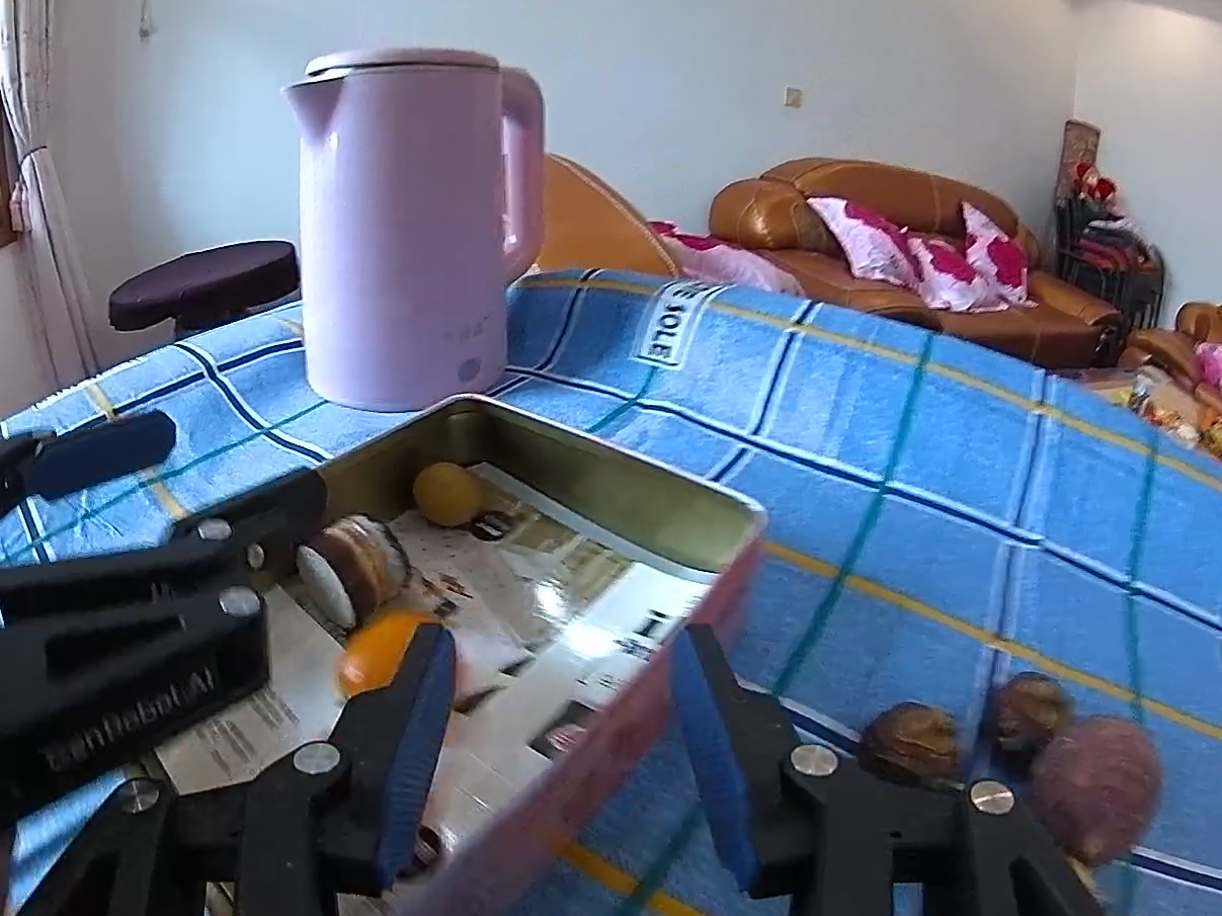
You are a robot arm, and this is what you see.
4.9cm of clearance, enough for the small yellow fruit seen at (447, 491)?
Yes.

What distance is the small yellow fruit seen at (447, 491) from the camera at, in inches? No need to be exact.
Approximately 10in.

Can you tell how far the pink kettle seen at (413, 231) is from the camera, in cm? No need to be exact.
Approximately 32cm.

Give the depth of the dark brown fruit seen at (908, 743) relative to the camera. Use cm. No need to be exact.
Approximately 15cm.

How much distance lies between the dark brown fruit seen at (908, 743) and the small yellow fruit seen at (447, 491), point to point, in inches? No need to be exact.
Approximately 8in.

